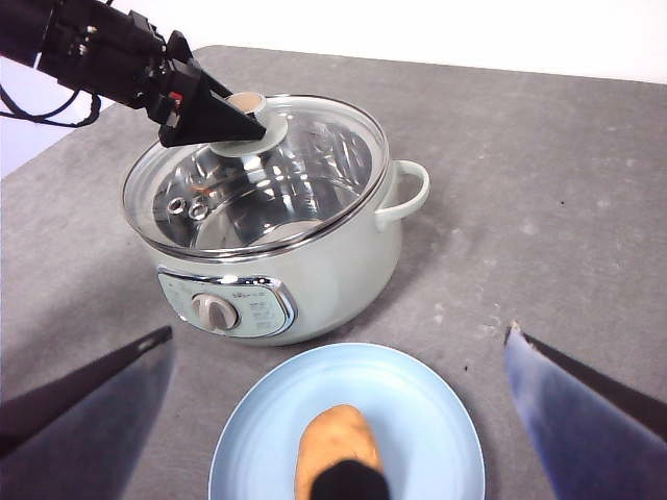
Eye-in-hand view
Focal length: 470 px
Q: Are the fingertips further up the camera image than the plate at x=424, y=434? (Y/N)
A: Y.
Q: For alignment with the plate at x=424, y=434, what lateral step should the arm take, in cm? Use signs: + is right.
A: 6.5
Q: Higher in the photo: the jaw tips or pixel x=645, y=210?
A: Pixel x=645, y=210.
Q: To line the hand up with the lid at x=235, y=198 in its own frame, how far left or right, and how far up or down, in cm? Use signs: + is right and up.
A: (-11.8, -6.6)
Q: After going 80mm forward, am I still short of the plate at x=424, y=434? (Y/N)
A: Y.
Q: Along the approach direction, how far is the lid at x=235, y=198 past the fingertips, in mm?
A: 395
